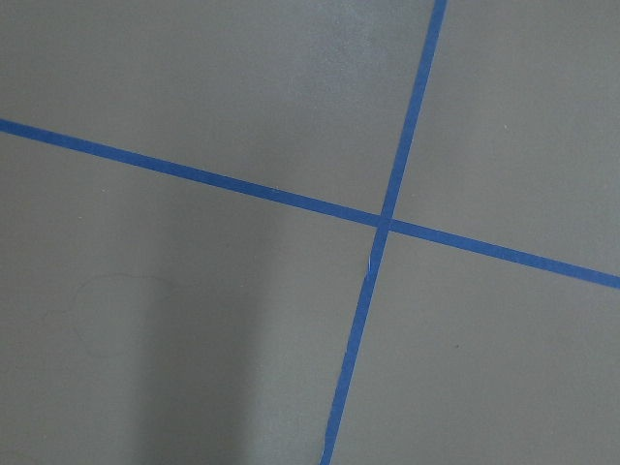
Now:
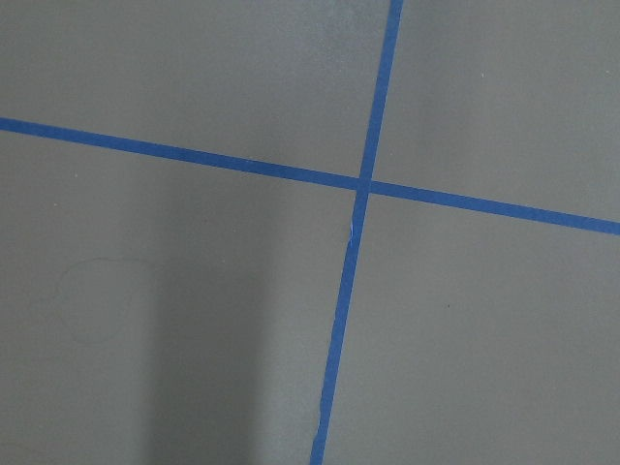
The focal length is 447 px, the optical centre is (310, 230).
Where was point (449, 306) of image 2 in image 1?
[457, 346]
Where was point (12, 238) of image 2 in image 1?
[32, 248]
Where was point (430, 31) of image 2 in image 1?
[459, 80]
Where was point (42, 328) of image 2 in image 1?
[55, 340]
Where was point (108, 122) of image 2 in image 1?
[138, 141]
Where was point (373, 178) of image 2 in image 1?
[394, 217]
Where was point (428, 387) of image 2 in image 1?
[432, 423]
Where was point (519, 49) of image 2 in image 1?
[542, 105]
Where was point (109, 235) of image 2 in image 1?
[131, 253]
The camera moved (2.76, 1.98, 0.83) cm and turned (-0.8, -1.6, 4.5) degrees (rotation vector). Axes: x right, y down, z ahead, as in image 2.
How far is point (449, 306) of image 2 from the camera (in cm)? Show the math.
Match in image 1: (457, 346)
Lens distortion: small
With the camera's turn undone = (457, 346) rotated by (0.8, 1.6, -4.5) degrees = (479, 328)
Parallax in x = 479 - 449 = 30 px
Pixels from centre = 479 - 310 = 169 px
Depth = (focal length × move right - pixels from centre × move ahead) / parallax = (447 × 2.76 - 169 × 0.83) / 30 = (1233.72 - 140.27) / 30 = 1093.45 / 30 = 36.4 cm
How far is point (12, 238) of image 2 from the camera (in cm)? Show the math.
Match in image 1: (32, 248)
Lens distortion: small
With the camera's turn undone = (32, 248) rotated by (0.8, 1.6, -4.5) degrees = (51, 262)
Parallax in x = 51 - 12 = 39 px
Pixels from centre = 51 - 310 = -259 px
Depth = (focal length × move right - pixels from centre × move ahead) / parallax = (447 × 2.76 - (-259) × 0.83) / 39 = (1233.72 - (-214.97)) / 39 = 1448.69 / 39 = 37.1 cm
